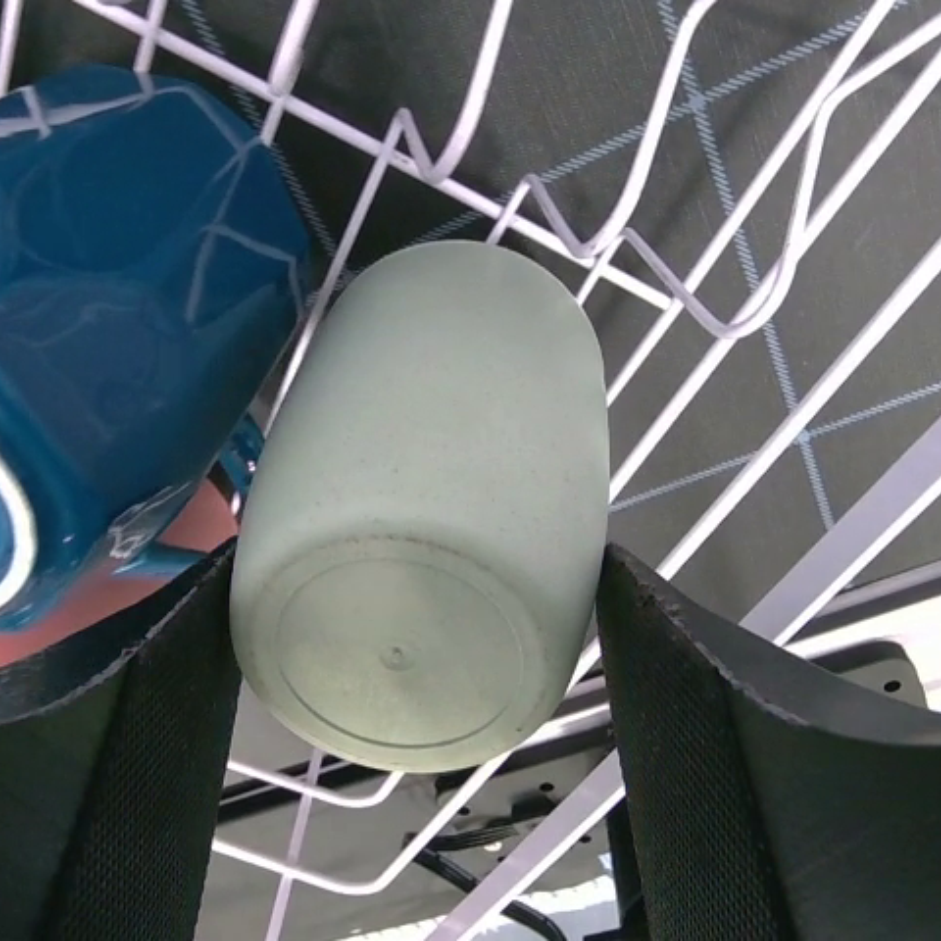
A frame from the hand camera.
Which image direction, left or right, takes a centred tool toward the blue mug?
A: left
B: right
A
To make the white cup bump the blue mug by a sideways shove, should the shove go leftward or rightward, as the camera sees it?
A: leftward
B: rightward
A
